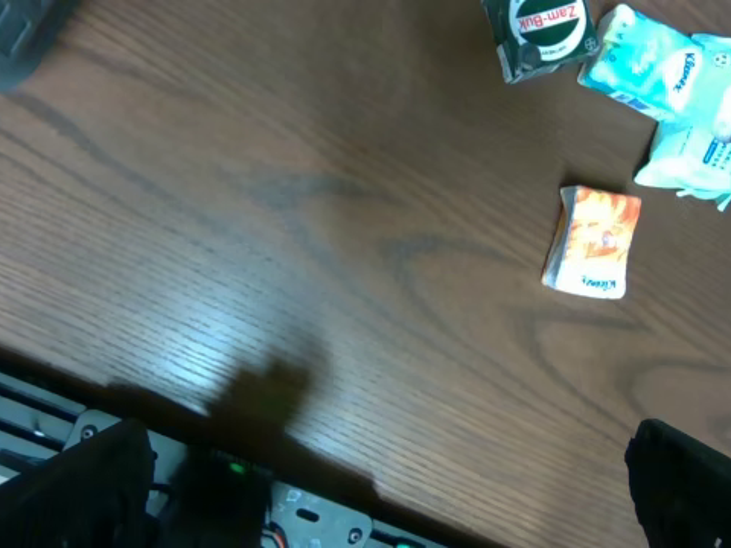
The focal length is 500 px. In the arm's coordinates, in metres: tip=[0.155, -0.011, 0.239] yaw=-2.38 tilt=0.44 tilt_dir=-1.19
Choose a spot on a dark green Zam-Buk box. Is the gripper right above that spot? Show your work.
Dark green Zam-Buk box: at (542, 28)
Going straight down, the gripper lands at: (321, 304)
Offset right in the image ≈ 0.143 m
Offset up in the image ≈ 0.188 m
Image right, in the arm's axes = (cos(yaw), sin(yaw)) = (cos(-2.38), sin(-2.38)) = (-0.724, -0.690)
Image up, in the arm's axes = (-sin(yaw), cos(yaw)) = (0.690, -0.724)
Move = offset right × image right + offset up × image up = 0.143 × (-0.724, -0.690) + 0.188 × (0.690, -0.724) = (0.026, -0.235) m
New position = tip + move = (0.155, -0.011) + (0.026, -0.235) = (0.181, -0.246) m
Length of the move = √(0.026² + (-0.235)²) = 0.236 m
Lined up (within 0.02 m)? 0.236 ≥ 0.02, so no
